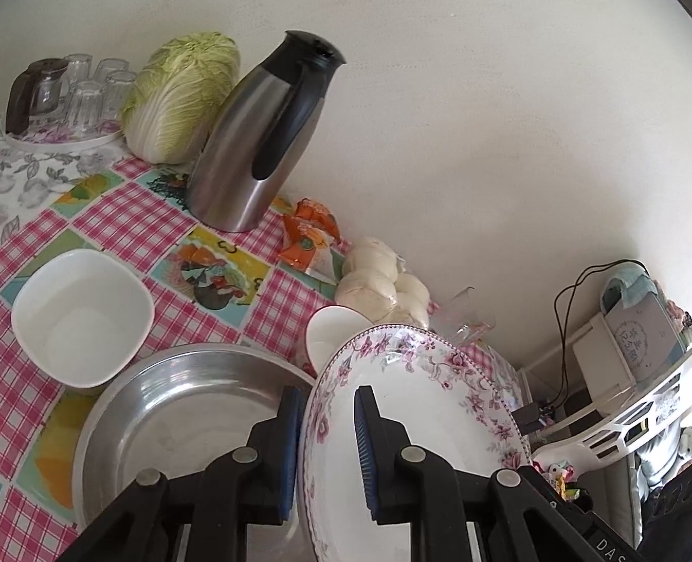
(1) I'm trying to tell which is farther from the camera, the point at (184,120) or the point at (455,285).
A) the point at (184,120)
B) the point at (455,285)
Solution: B) the point at (455,285)
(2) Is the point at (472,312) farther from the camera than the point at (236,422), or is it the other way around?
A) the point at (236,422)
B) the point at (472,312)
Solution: B) the point at (472,312)
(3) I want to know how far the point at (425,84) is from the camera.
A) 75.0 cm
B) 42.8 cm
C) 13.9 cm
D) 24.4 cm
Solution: B) 42.8 cm
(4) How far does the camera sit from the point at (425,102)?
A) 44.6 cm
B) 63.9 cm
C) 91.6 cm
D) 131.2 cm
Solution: A) 44.6 cm
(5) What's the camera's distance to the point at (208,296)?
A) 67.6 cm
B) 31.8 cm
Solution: B) 31.8 cm
